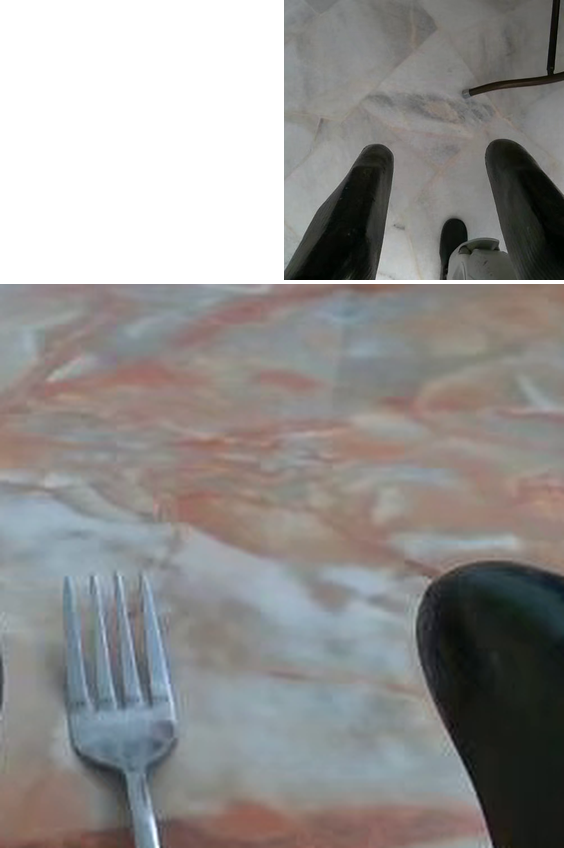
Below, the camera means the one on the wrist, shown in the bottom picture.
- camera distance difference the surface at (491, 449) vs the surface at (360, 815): 14.0 centimetres
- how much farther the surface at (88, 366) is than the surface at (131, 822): 18.9 centimetres
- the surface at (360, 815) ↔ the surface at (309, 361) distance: 23.7 centimetres
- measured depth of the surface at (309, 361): 37.9 centimetres
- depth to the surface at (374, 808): 18.4 centimetres
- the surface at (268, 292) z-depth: 44.9 centimetres
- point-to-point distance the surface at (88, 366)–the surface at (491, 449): 15.6 centimetres
